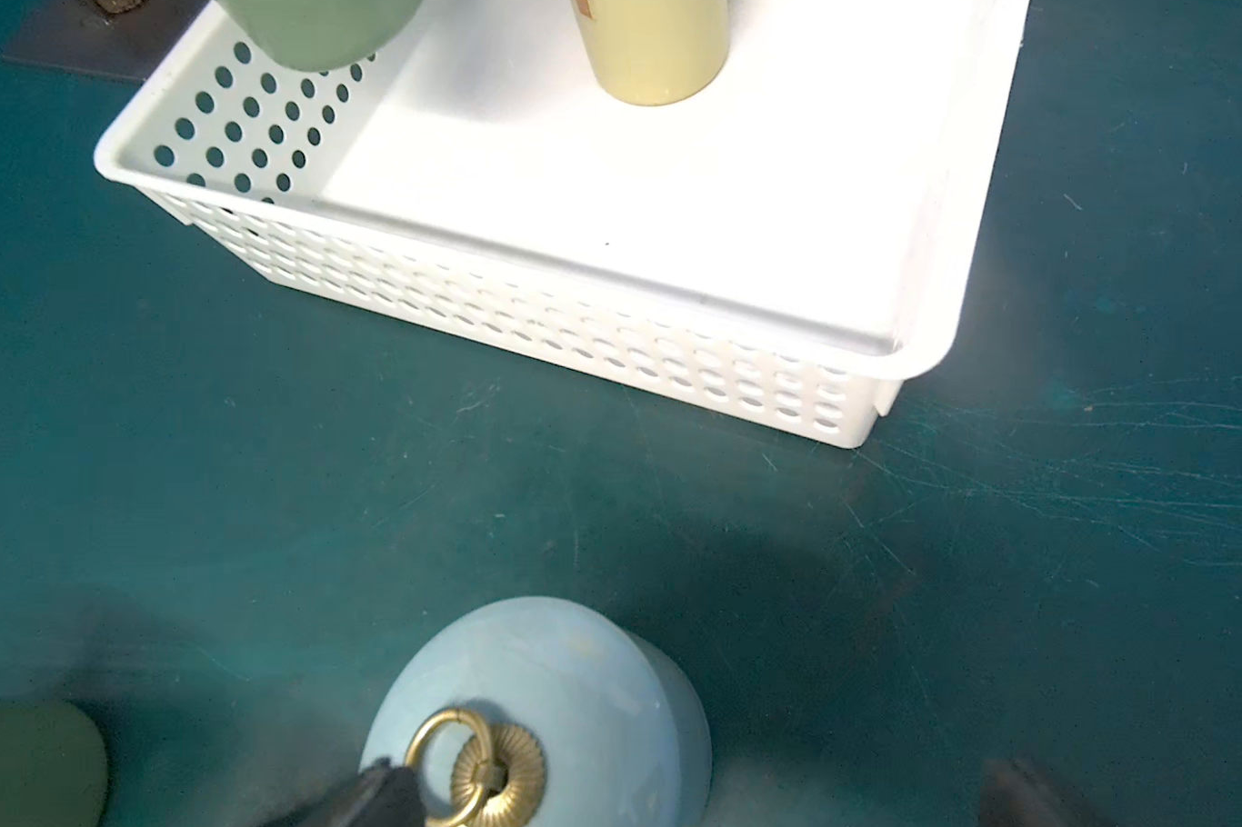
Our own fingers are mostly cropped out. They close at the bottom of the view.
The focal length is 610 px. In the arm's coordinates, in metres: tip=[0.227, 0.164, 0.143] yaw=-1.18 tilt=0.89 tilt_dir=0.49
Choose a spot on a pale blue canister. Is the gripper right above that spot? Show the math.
Pale blue canister: at (573, 793)
Going straight down, the gripper lands at: (736, 784)
Offset right in the picture ≈ -0.034 m
Offset up in the picture ≈ 0.000 m
Picture right, in the arm's axes = (cos(yaw), sin(yaw)) = (cos(-1.18), sin(-1.18)) = (0.381, -0.925)
Picture up, in the arm's axes = (-sin(yaw), cos(yaw)) = (0.925, 0.381)
Move = offset right × picture right + offset up × picture up = -0.034 × (0.381, -0.925) + 0.000 × (0.925, 0.381) = (-0.013, 0.031) m
Target = tip + move = (0.227, 0.164) + (-0.013, 0.031) = (0.214, 0.195) m
Distance to move = √((-0.013)² + 0.031²) = 0.034 m
Lined up (within 0.02 m)? 0.034 ≥ 0.02, so no
